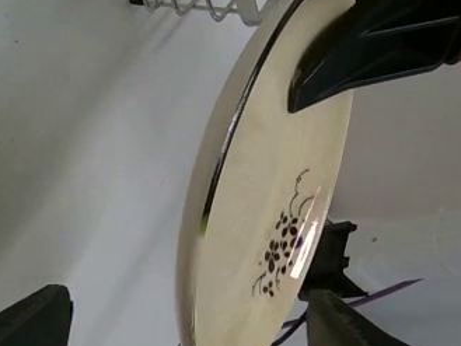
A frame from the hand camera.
Would the hand remain short of the cream plate at x=266, y=167 following a 40 millimeters forward move along its axis? Answer: Yes.
Is the cream plate at x=266, y=167 on the gripper's line, within 20 millimeters? Answer: No.
